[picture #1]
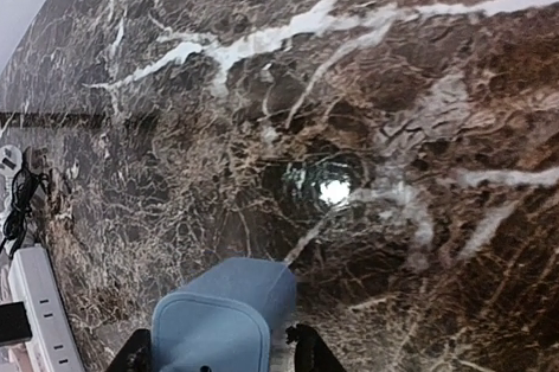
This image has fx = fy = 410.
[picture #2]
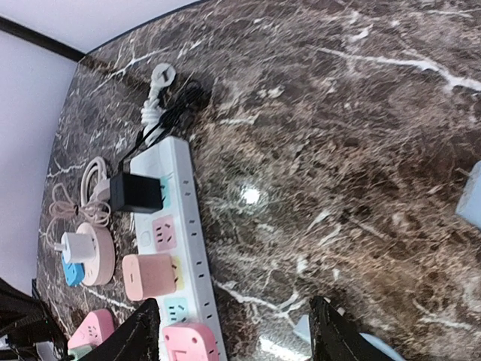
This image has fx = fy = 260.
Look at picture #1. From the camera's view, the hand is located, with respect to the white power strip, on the right.
